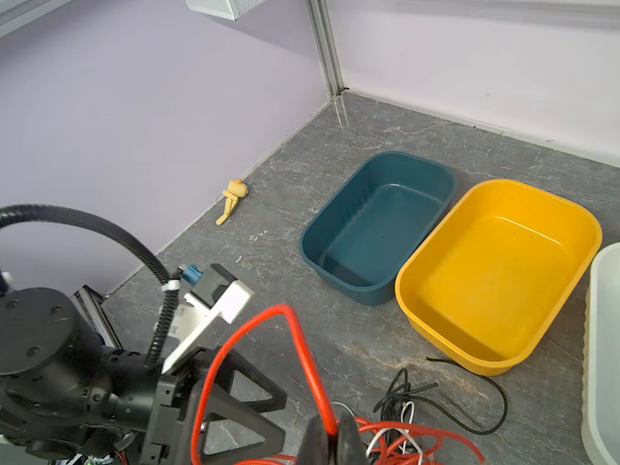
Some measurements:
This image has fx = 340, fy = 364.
**Question:** Let me know the depth of the spot at (505, 422). Report lengths in cm. Return JSON.
**Answer:** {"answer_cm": 34.7}

**Question:** I'd like the distance from the camera to the spot at (75, 379). Report lengths in cm. Return JSON.
**Answer:** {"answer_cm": 24.3}

**Question:** How far from the camera would you say the spot at (156, 412) is (cm)? Return JSON.
**Answer:** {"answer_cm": 24.8}

**Question:** What's the 3D distance the spot at (5, 382) to the spot at (156, 412) (cm)? Return JSON.
**Answer:** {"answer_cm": 9.0}

**Question:** The spot at (477, 372) — depth (cm)? Return JSON.
**Answer:** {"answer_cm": 36.6}

**Question:** Does the camera see the spot at (28, 68) at a greater distance than the spot at (518, 428)? Return JSON.
**Answer:** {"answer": true}

**Question:** Length of the straight line joining the spot at (28, 68) and the spot at (75, 379) (cm)? Return JSON.
**Answer:** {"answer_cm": 48.8}

**Question:** how far away is the spot at (5, 382) from the camera in this shot
Report lengths in cm. Return JSON.
**Answer:** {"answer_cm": 21.6}

